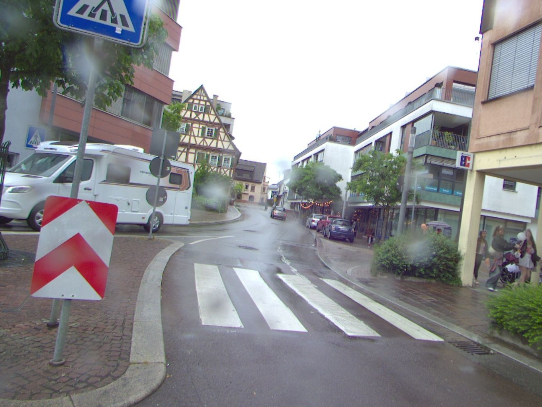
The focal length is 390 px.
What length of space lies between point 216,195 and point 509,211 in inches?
1118

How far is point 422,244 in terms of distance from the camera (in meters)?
10.4

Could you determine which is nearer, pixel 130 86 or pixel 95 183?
pixel 130 86

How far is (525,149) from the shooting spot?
8.62 meters

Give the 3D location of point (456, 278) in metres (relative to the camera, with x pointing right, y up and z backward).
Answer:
(5.04, -1.95, -10.20)

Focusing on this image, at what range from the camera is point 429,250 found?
10.2 meters

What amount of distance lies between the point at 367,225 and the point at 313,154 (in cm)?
1462

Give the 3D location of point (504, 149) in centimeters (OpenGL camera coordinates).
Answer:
(575, 129, -919)

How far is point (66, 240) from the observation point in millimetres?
9494

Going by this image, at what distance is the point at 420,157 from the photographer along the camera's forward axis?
26360 millimetres

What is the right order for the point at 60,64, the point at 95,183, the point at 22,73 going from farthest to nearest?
the point at 95,183, the point at 60,64, the point at 22,73

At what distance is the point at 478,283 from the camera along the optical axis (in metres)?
11.3

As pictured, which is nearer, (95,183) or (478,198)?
(478,198)

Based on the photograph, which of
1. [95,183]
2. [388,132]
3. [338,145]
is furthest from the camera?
[338,145]

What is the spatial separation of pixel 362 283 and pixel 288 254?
451cm

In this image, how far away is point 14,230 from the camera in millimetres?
11076

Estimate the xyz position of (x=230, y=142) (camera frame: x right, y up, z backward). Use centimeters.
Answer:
(-456, 674, -4590)

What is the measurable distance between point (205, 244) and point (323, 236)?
1669 cm

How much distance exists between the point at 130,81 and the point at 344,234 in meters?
19.7

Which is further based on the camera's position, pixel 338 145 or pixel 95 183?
pixel 338 145

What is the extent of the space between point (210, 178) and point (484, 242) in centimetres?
3595

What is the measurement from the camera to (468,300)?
8.41 metres

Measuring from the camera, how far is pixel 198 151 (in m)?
46.1
